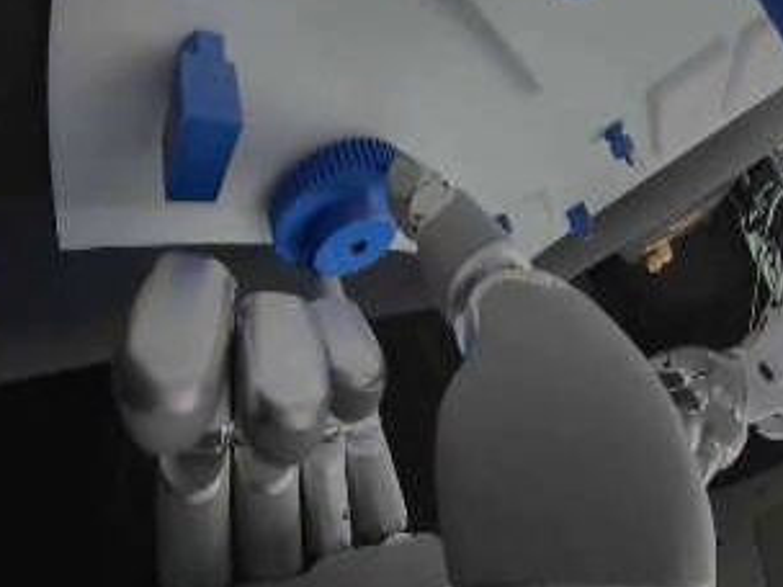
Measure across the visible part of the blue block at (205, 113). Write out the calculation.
Actual size ≈ 3.1 cm
Edges: (195, 202), (215, 33)
Size in pixels = √((215 - 195)² + (202 - 33)²) = 170 px
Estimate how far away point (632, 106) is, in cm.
15.2
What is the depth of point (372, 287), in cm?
26.3
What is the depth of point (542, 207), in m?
0.245
